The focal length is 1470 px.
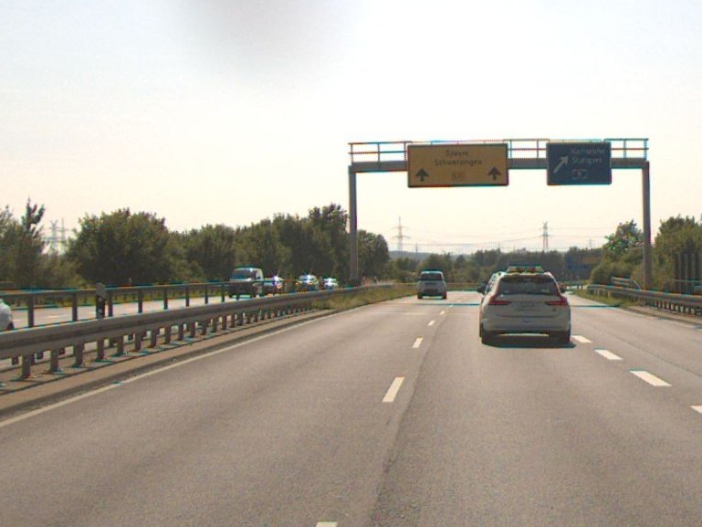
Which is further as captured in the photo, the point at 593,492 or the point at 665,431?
the point at 665,431

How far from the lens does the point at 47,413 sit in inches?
643

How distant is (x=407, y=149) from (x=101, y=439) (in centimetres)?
6306

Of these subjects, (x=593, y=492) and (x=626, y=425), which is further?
(x=626, y=425)

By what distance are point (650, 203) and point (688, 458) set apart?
65.1 metres

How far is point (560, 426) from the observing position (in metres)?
14.6

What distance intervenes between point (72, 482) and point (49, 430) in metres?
3.67

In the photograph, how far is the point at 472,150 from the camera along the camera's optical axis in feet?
250

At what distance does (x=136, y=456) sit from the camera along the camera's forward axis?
12541 millimetres

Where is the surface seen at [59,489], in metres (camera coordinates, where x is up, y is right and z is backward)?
(-1.53, -2.06, -10.80)

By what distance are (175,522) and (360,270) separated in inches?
2676

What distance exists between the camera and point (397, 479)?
36.3 feet

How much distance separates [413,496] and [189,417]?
19.8ft

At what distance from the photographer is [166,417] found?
610 inches

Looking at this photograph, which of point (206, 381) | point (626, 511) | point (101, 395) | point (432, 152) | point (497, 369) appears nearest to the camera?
point (626, 511)

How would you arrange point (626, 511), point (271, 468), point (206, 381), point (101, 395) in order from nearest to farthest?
point (626, 511) < point (271, 468) < point (101, 395) < point (206, 381)

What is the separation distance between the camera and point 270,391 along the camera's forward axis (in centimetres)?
1908

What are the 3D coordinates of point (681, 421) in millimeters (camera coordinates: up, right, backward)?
(-1553, 3398, -14948)

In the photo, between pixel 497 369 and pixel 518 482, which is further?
pixel 497 369

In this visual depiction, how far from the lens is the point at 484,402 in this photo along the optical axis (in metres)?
17.5

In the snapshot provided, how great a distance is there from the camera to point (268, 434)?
46.7 ft

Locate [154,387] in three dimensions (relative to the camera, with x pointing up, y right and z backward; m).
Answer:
(-1.54, -2.52, -19.57)

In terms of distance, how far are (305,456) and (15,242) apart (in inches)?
2760
